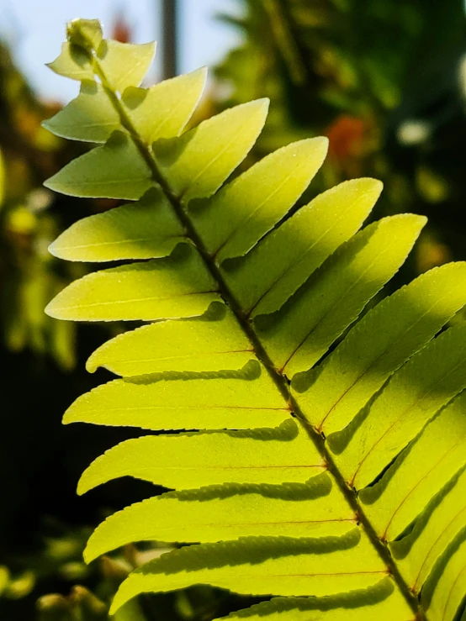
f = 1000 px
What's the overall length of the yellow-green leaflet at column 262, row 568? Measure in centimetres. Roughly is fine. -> 4 cm.
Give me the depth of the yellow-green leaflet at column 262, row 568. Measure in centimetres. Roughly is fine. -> 15 cm.
